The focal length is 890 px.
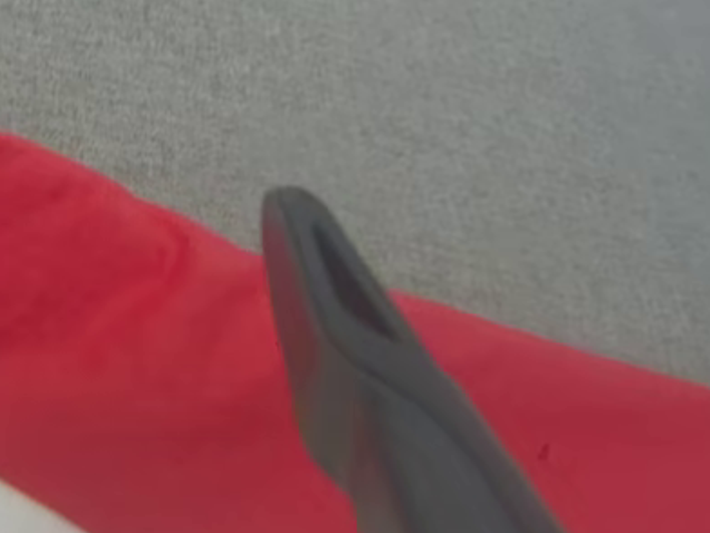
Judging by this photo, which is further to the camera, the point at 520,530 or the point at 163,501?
the point at 163,501

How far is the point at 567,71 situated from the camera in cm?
34.4

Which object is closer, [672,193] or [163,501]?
[163,501]

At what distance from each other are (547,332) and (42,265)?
0.152 metres

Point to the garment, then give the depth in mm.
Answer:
(596, 490), 257 mm

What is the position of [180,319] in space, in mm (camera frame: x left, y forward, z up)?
(36, 187, -11)

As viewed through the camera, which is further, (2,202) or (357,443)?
(2,202)

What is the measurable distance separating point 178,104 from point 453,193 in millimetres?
88

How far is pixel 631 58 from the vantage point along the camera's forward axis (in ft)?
1.231

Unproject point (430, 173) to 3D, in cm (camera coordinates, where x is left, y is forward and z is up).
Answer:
(-2.1, 27.7, 2.8)

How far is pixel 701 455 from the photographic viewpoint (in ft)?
0.923

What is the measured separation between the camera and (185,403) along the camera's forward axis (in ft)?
0.610

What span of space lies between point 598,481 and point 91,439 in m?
0.141

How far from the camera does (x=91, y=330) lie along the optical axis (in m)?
0.178

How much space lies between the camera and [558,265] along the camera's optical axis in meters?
0.289

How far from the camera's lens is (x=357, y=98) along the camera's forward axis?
275mm

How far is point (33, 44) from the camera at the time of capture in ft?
0.719

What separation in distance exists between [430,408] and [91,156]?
0.155 meters
